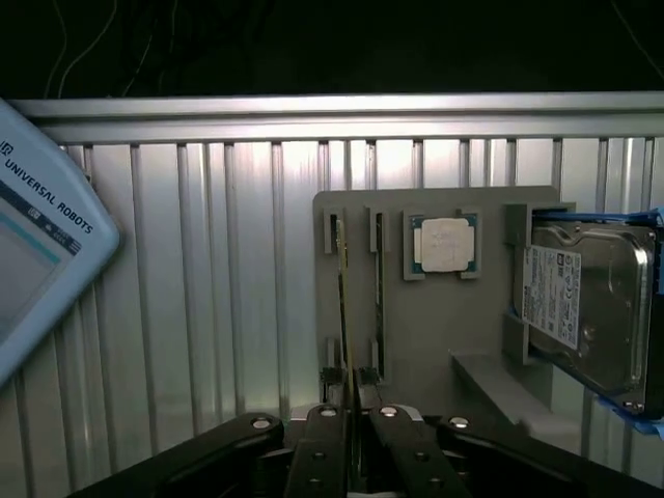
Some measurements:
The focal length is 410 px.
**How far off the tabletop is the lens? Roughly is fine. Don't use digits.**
Thirty-four centimetres

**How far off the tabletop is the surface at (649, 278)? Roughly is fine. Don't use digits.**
Fifteen centimetres

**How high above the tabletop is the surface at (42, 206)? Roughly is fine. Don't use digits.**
Three centimetres

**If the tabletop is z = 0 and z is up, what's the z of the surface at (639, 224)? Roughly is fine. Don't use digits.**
Fourteen centimetres

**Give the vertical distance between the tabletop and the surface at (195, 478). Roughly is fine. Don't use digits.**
Twenty-seven centimetres

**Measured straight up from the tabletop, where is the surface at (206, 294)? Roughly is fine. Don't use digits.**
Zero centimetres

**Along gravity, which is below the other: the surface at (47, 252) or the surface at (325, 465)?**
The surface at (47, 252)

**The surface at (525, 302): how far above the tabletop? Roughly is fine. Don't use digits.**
Four centimetres

